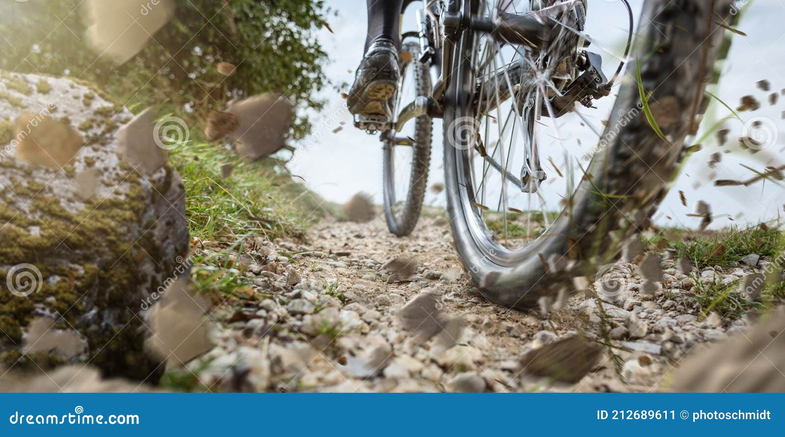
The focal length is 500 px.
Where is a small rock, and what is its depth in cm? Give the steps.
Location: (563, 359)
Opposite edges: (521, 366), (600, 353)
Span in pixels = sqrt((600 - 521)^2 + (366 - 353)^2) = 80 px
Actual span: about 5.5 cm
Distance from the camera = focal length * actual span / span in pixels = 500 * 5.5 / 80 = 34.4 cm
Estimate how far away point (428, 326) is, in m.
0.38
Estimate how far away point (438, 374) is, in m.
0.33
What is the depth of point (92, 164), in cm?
38.4
